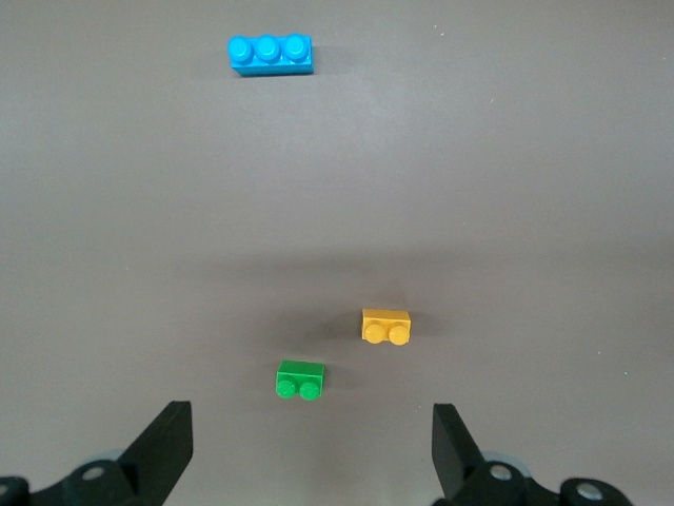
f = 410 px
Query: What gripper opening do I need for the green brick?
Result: 1.7 inches
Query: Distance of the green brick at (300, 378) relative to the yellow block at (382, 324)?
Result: 5.3 inches
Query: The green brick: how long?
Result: 2.4 inches
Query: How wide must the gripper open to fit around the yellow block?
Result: 1.7 inches
